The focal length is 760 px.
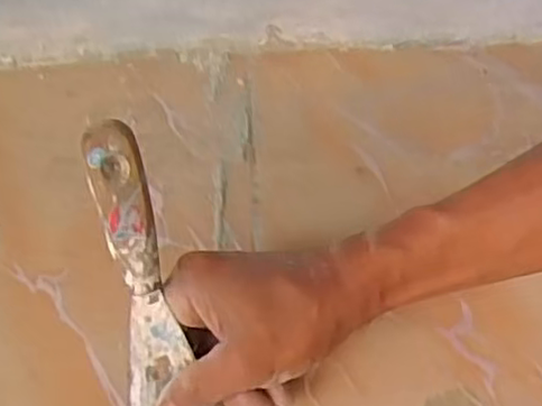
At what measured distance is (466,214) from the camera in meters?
0.347

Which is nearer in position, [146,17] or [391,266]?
[391,266]

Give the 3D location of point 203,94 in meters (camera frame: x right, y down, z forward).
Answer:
(-0.047, -0.075, 0.530)

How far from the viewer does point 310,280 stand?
0.359 metres

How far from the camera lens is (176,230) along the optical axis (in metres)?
0.467

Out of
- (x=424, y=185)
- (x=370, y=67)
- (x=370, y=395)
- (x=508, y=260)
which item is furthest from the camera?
(x=370, y=67)

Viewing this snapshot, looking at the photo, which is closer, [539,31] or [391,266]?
[391,266]

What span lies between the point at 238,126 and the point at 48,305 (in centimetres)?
17.0

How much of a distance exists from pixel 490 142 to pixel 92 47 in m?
0.282

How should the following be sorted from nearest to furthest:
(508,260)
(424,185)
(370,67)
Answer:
(508,260) < (424,185) < (370,67)

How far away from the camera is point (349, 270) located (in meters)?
0.359

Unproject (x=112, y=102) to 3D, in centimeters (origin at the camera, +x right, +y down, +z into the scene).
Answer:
(-10.8, -6.8, 52.0)

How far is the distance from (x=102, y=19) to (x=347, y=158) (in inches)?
7.48

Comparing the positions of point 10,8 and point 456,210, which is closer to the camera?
point 456,210

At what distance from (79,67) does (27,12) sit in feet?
0.170

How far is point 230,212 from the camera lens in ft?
1.558

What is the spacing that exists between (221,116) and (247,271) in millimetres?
179

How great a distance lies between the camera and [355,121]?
518mm

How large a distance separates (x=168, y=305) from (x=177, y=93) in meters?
0.200

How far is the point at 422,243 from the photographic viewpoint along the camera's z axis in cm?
35.2

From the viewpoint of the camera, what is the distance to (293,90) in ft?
1.742

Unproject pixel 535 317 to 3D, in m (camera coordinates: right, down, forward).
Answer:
(0.149, 0.065, 0.426)

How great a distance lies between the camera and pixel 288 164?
497 mm
